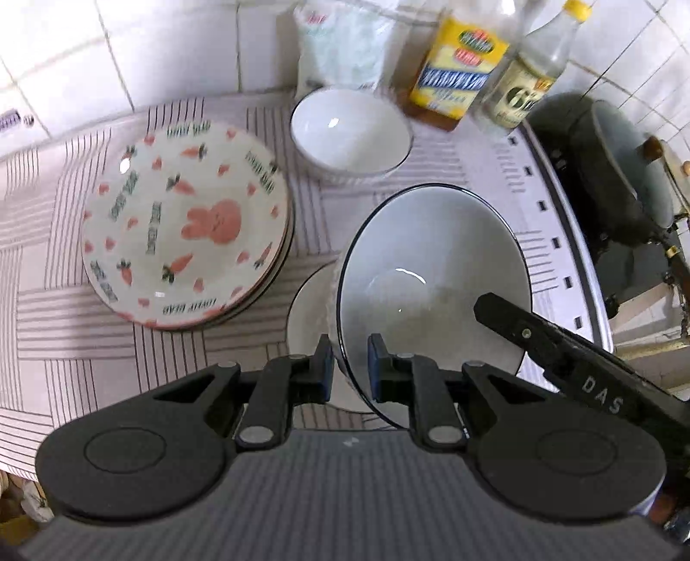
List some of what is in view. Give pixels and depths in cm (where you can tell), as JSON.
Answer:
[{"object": "small white bowl", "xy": [349, 130], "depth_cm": 32.4}, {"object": "striped table", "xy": [65, 302]}, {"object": "dark lidded pot", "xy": [625, 181]}, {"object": "yellow cap", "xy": [577, 10]}]

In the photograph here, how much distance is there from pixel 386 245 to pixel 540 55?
0.34 m

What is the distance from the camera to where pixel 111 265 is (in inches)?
9.17

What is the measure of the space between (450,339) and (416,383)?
101mm

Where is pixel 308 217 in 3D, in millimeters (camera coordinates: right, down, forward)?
(-33, -50, 297)

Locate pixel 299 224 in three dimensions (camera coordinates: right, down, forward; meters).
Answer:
(-0.041, -0.043, 0.294)

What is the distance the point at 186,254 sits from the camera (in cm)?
25.9

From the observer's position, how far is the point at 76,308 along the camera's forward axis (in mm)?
231

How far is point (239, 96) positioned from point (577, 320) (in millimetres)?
514

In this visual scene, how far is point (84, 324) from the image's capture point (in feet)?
0.75

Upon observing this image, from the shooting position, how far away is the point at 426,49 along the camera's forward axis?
33.2 centimetres

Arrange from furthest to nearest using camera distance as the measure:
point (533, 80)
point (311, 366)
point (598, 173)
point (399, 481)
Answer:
point (598, 173), point (533, 80), point (311, 366), point (399, 481)

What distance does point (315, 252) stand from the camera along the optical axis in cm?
28.6

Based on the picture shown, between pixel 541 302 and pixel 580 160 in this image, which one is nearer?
pixel 541 302

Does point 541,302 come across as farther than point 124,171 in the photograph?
Yes

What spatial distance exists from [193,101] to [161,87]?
0.05m

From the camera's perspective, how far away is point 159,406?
0.06 metres

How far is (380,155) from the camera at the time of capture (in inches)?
12.43
